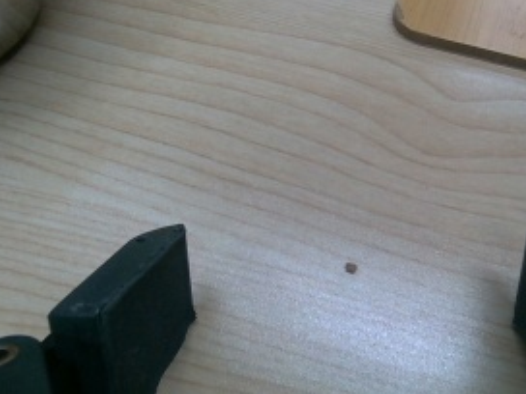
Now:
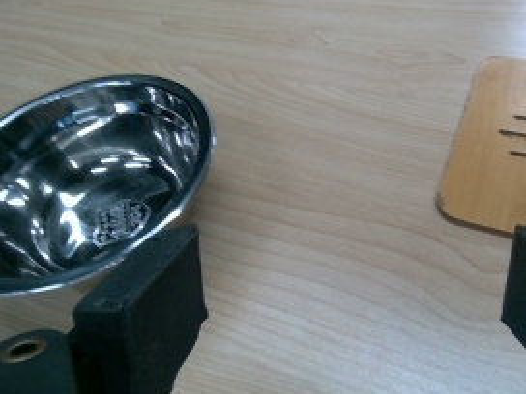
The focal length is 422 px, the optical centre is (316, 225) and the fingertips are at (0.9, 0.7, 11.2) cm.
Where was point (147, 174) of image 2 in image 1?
out of view
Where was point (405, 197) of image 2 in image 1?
[349, 11]
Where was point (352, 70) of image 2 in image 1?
out of view
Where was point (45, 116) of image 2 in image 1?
out of view
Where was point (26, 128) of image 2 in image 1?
out of view
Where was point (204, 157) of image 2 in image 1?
out of view
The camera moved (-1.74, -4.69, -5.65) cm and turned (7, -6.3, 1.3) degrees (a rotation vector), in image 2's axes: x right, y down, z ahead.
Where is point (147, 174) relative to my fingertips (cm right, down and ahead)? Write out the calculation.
In image 1: out of view, so can't triangulate
Depth: about 24.2 cm
Right of the camera = (x - centre x) * depth / focal length = (147 - 316) * 24.2 / 422 = -9.7 cm
Down from the camera = (y - centre y) * depth / focal length = (174 - 225) * 24.2 / 422 = -2.9 cm
Offset = (right, down, depth) - fingertips = (-9.7, -2.9, 24.2) - (0.9, 0.7, 11.2) = (-10.6, -3.6, 13.0) cm
Between the fingers? no
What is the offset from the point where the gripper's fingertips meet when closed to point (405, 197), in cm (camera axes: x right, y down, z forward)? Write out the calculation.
In image 1: (349, 11)
Lens distortion: small
Without the rotation = (349, 11) rotated by (-7, 6.3, -1.3) degrees = (389, 69)
Parallax in y = 69 - 197 = -128 px
Pixels from centre = 69 - 225 = -156 px
Depth = (focal length * move down - pixels from centre * move ahead) / parallax = (422 * (-4.69) - (-156) * (-5.65)) / (-128) = (-1979.18 - 881.4) / (-128) = -2860.58 / (-128) = 22.3 cm
Right of the camera = (x - centre x) * depth / focal length = (405 - 316) * 22.3 / 422 = 4.7 cm
Down from the camera = (y - centre y) * depth / focal length = (197 - 225) * 22.3 / 422 = -1.5 cm
Offset = (right, down, depth) - fingertips = (4.7, -1.5, 22.3) - (0.9, 0.7, 11.2) = (3.8, -2.2, 11.1) cm
Between the fingers? no
